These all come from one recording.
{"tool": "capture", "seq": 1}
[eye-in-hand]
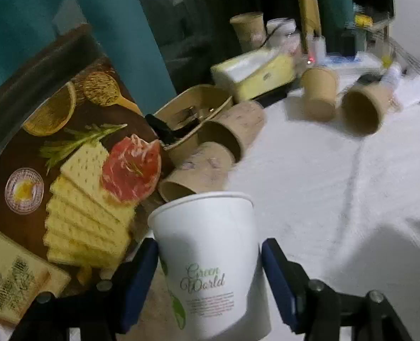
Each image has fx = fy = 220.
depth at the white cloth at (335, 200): 9in
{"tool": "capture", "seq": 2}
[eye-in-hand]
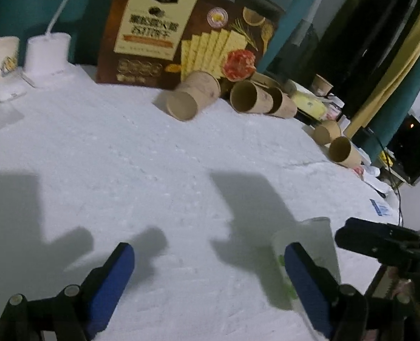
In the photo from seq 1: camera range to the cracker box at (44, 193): 6in
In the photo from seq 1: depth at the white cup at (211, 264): 4in
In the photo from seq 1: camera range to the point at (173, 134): 14in
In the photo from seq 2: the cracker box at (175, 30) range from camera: 13in
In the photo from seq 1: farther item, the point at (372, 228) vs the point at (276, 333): The point at (372, 228)
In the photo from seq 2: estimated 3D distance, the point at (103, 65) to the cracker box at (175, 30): 6in
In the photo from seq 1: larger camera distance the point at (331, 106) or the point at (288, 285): The point at (331, 106)
